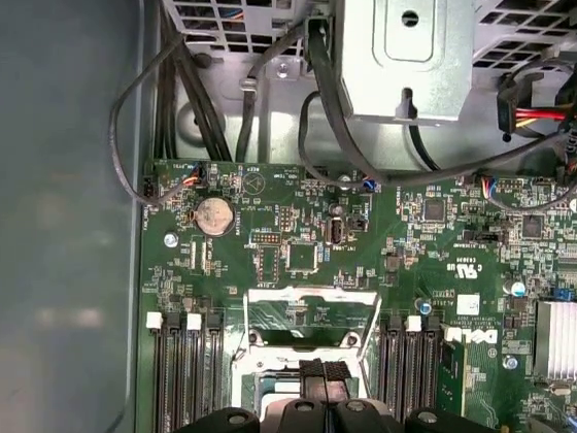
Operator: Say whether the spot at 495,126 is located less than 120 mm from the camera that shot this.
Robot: No
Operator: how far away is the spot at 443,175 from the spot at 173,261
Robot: approx 155 mm
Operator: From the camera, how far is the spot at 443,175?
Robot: It's roughly 220 mm from the lens.
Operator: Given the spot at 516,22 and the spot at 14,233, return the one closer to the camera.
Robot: The spot at 14,233, I think.
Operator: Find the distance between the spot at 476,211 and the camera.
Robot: Its depth is about 230 mm.
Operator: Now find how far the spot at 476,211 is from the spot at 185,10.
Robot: Roughly 185 mm.
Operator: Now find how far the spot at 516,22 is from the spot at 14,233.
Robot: I get 213 mm.
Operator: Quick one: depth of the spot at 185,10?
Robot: It's 185 mm away.
